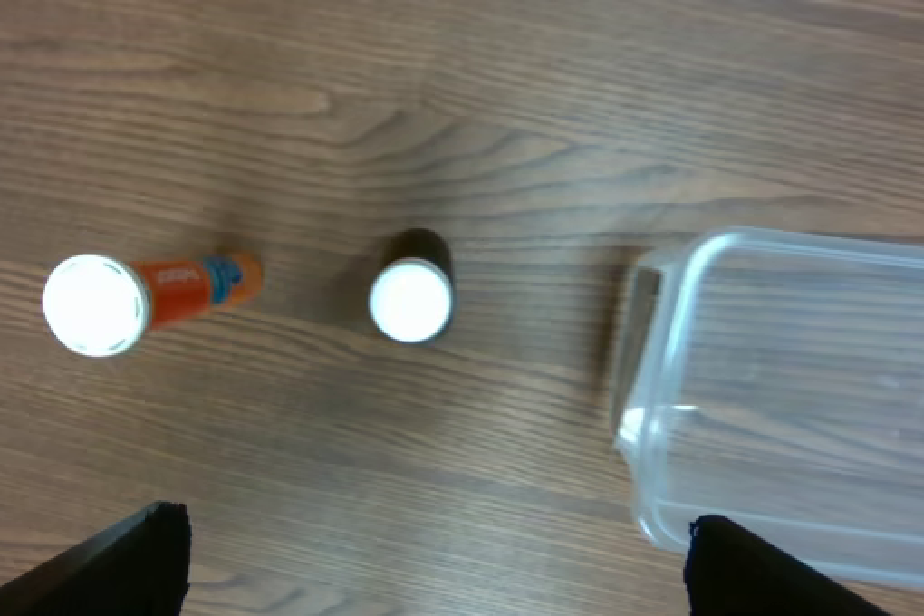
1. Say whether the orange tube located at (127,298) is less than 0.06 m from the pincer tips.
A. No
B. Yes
A
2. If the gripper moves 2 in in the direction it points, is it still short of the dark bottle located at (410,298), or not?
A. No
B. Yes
B
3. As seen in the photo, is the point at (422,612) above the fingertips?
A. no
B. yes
A
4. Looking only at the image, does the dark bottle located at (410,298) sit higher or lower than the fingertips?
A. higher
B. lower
A
